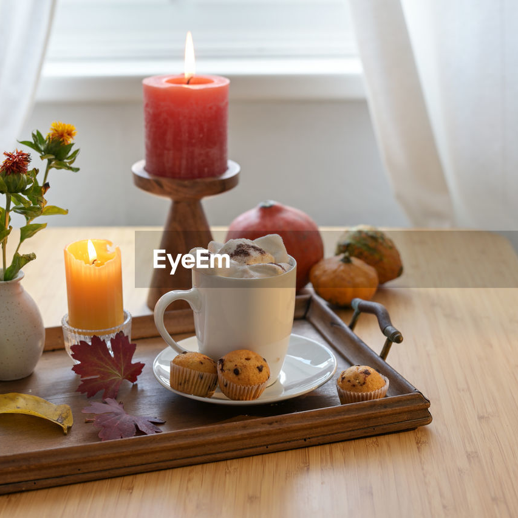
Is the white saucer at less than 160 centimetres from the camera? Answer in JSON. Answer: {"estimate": true}
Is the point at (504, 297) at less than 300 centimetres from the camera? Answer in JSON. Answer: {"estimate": true}
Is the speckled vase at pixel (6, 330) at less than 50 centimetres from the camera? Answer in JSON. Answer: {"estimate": false}
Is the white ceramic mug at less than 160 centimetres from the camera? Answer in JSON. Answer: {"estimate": true}
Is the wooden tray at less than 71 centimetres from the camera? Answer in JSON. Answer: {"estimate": false}
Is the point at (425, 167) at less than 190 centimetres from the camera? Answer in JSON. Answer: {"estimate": true}
